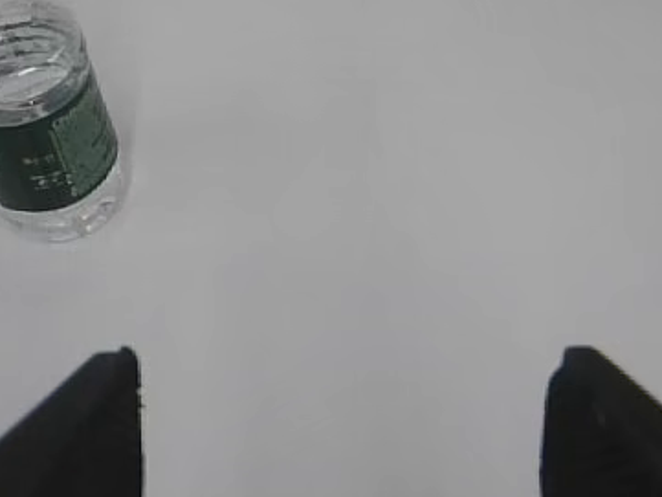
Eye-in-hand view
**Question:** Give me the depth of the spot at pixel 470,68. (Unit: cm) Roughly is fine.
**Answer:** Close to 48cm.

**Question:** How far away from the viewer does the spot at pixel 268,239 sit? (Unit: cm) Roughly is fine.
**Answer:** The camera is 41cm from the spot at pixel 268,239.

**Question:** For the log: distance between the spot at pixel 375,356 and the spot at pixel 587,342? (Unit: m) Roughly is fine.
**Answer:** ~0.09m

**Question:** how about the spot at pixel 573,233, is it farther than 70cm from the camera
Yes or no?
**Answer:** No.

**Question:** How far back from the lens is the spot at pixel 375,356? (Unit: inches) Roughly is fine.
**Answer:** About 15in from the camera.

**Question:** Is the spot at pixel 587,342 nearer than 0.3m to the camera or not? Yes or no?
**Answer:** No.

